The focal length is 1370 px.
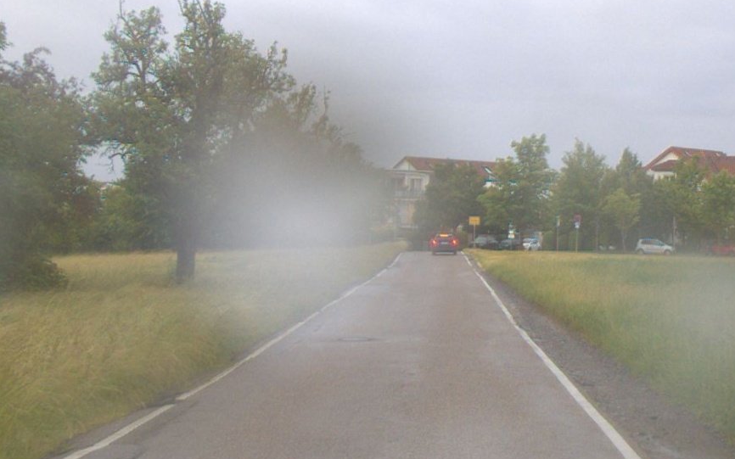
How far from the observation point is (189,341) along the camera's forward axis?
17967mm

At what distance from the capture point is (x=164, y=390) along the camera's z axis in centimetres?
1607

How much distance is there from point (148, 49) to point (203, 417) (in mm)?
30198

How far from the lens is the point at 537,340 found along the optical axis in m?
21.6

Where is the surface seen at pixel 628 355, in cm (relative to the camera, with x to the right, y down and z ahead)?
(348, 161, 1806)

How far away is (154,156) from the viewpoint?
1507 inches

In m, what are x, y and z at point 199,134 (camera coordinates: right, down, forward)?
(-5.05, -2.74, 42.11)

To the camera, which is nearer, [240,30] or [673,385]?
[673,385]

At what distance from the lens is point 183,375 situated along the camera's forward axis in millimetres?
15735

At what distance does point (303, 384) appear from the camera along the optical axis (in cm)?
1533

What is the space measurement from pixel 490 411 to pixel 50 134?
25.5m

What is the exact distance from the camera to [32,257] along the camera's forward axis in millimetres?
40809

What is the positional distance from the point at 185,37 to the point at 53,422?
101ft

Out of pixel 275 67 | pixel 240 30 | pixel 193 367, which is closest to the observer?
pixel 193 367

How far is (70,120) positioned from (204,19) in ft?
25.2

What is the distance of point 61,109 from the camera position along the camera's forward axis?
120ft

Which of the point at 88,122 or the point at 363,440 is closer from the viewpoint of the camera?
the point at 363,440

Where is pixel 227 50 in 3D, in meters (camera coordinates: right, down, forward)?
(-4.03, -4.94, 40.11)

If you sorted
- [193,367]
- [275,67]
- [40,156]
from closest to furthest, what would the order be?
1. [193,367]
2. [40,156]
3. [275,67]

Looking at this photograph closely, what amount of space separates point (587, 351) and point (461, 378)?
4713 mm

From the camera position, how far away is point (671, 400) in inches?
553

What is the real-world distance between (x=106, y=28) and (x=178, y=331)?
25697 mm

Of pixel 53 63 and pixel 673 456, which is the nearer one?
pixel 673 456
